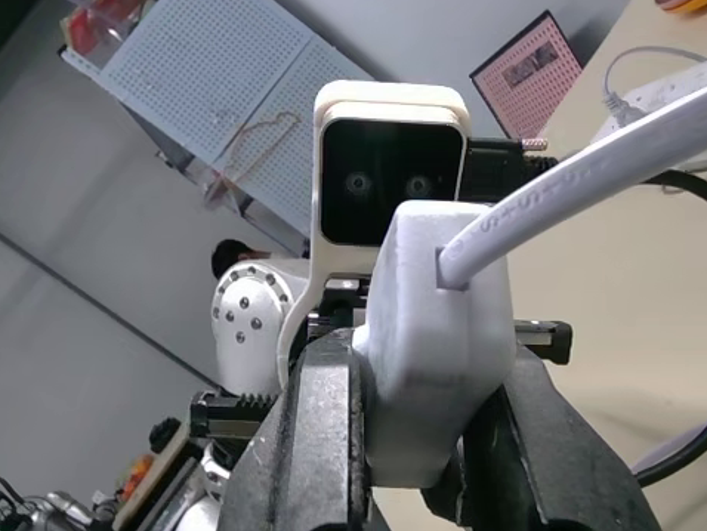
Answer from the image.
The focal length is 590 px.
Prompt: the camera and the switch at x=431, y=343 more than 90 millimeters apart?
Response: Nope

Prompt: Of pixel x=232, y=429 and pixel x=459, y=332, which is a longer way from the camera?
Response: It would be pixel x=232, y=429.

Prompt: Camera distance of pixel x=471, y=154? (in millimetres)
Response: I'd estimate 177 millimeters.

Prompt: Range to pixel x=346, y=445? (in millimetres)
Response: About 63 millimeters from the camera.

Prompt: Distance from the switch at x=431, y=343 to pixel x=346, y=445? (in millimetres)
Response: My estimate is 16 millimeters.

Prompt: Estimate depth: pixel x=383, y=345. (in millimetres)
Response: It's 76 millimeters away.

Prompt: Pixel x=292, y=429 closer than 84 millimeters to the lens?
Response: Yep

